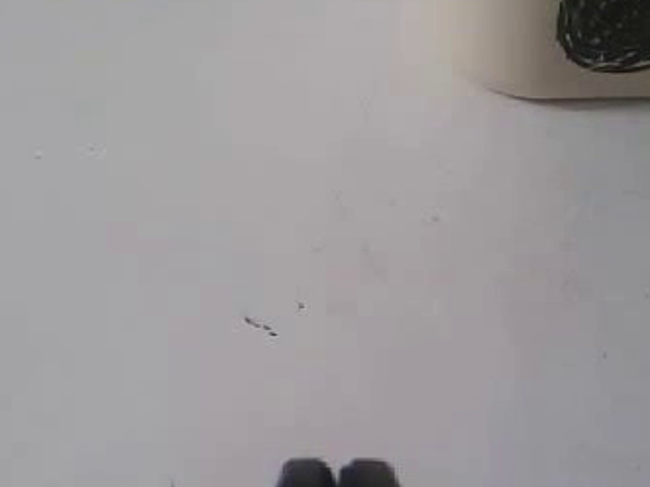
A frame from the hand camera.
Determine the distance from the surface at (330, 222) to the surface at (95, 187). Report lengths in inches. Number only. 3.7
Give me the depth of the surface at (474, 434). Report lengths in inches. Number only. 11.1
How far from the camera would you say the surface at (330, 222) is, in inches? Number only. 14.2
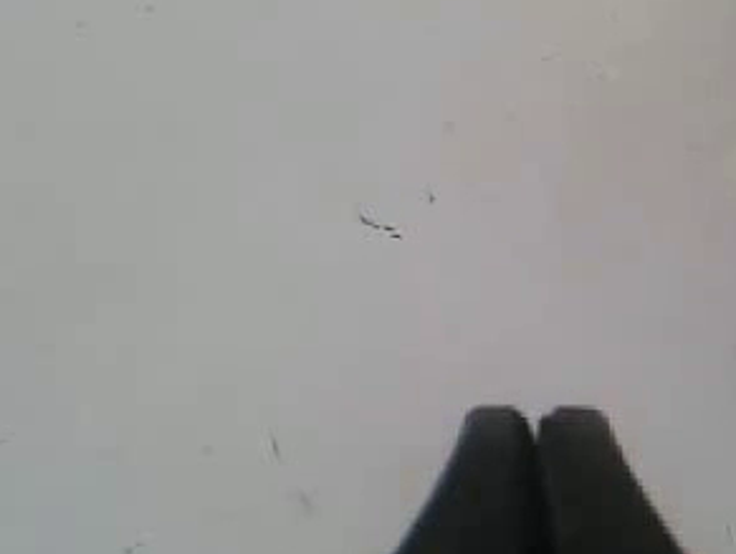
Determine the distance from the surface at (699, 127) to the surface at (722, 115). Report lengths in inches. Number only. 0.3
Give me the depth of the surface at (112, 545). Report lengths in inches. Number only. 9.8
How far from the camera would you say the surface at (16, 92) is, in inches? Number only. 13.9
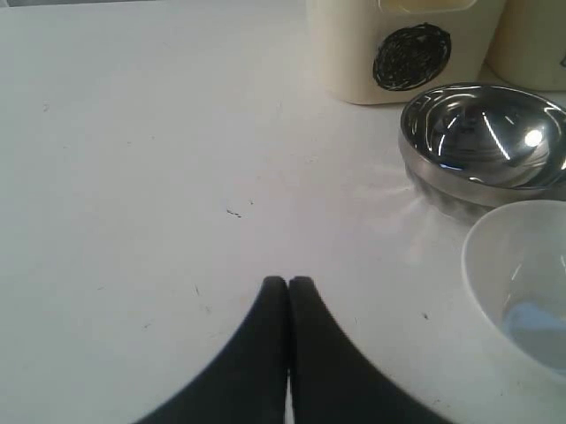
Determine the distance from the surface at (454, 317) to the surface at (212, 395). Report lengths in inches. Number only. 8.0
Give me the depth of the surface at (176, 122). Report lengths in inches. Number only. 15.4
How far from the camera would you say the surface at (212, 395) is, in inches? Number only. 2.6
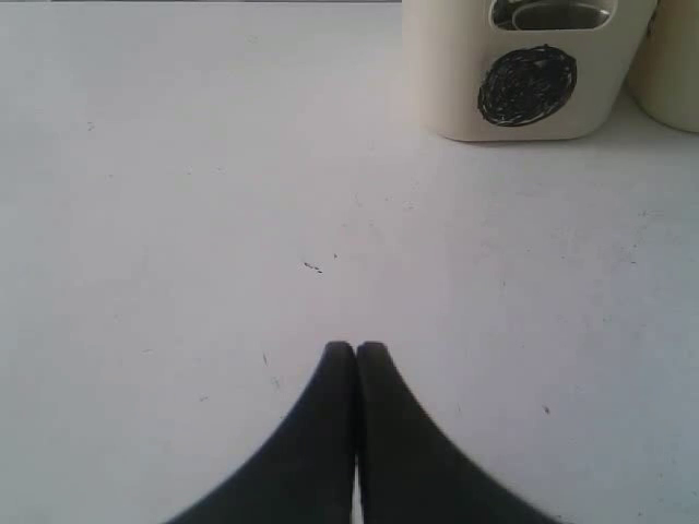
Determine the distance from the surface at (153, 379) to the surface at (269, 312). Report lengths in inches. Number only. 2.6
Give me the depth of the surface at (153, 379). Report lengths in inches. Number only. 10.2
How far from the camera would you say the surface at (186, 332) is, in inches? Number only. 11.1
